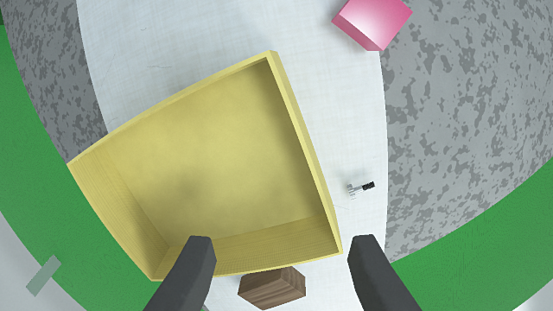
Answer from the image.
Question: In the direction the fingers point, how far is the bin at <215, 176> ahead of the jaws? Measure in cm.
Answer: Projected onto the approach axis, the distance from the fingertips to the bin at <215, 176> comes to 11.4 cm.

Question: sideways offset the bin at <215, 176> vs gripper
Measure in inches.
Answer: Relative to the jaws, the side-to-side position of the bin at <215, 176> is 2.3 in left.

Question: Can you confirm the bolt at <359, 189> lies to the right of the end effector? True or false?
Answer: True.

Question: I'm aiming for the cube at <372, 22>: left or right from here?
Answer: Relative to the gripper, the cube at <372, 22> is on the right.

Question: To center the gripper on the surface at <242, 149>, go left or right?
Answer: Compared with the jaws, the surface at <242, 149> is off to the left.

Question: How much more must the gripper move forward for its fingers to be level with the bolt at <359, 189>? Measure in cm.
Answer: The forward offset of the bolt at <359, 189> from the gripper's fingertips along the gripper's pointing direction is 9.9 cm.

